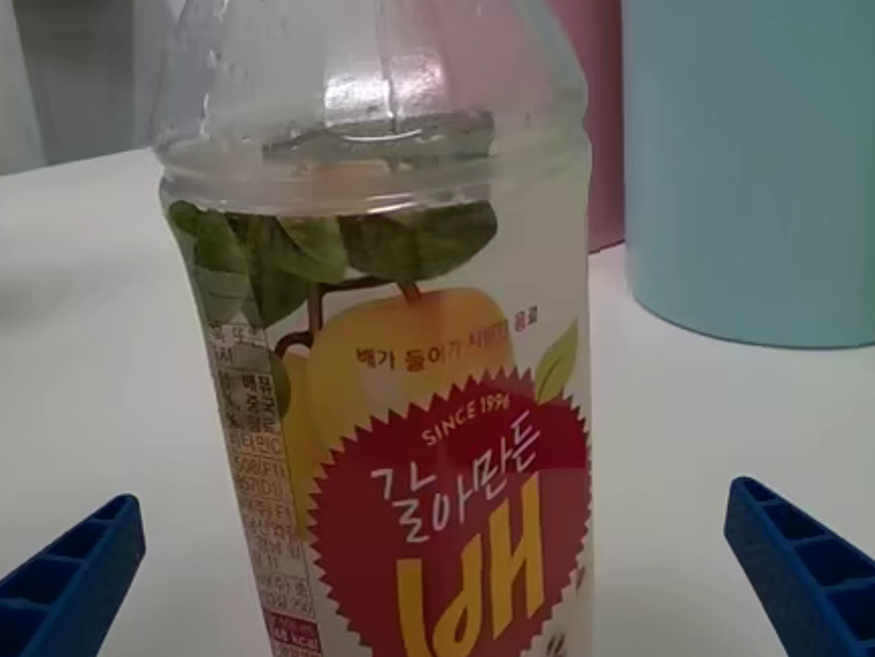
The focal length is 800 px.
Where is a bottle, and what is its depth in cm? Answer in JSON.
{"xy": [376, 178], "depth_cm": 9.8}
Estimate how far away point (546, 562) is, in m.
0.134
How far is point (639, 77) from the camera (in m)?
0.360
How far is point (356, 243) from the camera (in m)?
0.100
